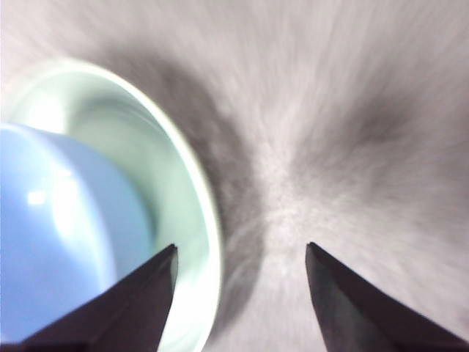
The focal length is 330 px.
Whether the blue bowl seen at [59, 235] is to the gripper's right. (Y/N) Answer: N
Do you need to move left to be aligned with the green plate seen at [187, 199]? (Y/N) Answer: Y
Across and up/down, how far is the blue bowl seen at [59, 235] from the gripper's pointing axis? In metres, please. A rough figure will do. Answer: left by 0.12 meters and down by 0.04 meters
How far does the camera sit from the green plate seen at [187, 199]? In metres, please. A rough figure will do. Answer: 0.17 meters
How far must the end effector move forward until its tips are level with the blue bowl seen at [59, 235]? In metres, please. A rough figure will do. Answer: 0.08 meters
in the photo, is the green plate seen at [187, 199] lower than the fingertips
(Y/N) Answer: N
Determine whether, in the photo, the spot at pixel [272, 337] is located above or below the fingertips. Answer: below
